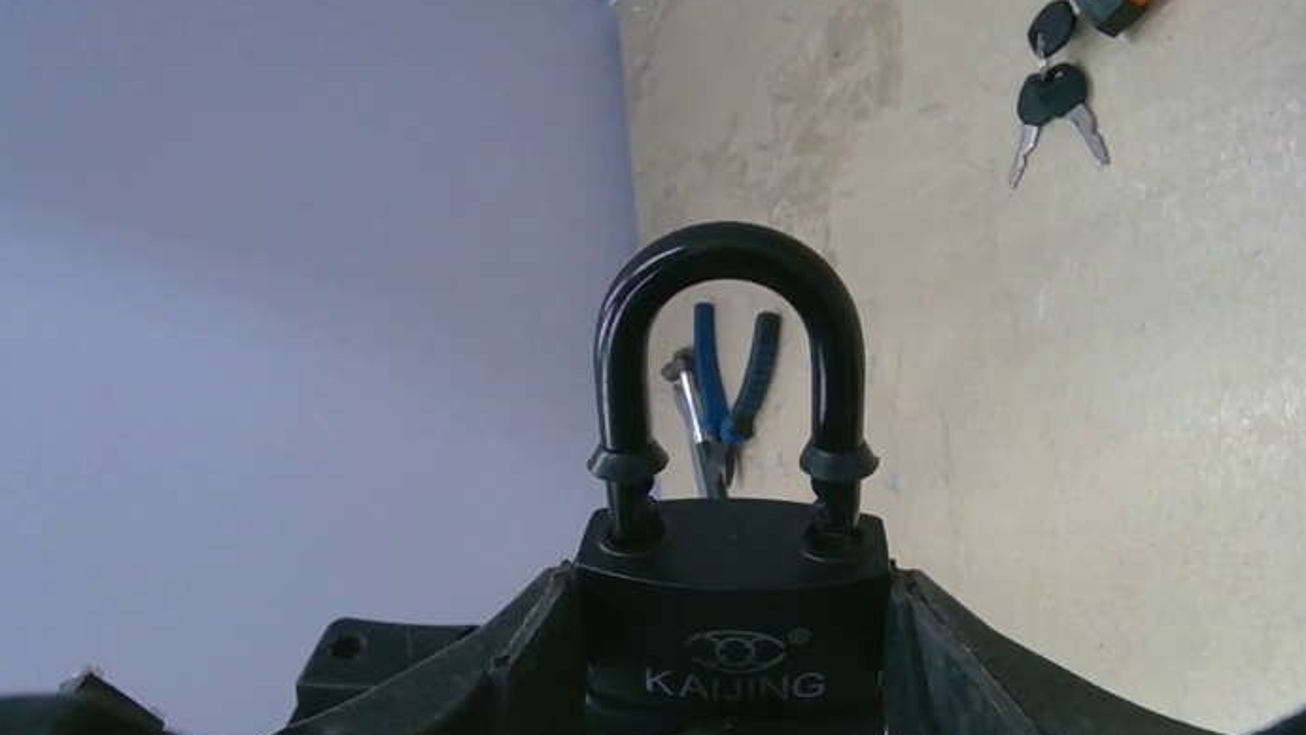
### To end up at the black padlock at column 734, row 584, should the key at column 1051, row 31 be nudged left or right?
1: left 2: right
1

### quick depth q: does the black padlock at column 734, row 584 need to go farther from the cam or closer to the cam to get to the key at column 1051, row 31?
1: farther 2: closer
1

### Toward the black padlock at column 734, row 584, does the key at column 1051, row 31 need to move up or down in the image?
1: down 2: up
1

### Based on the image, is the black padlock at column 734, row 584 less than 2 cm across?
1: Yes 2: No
2

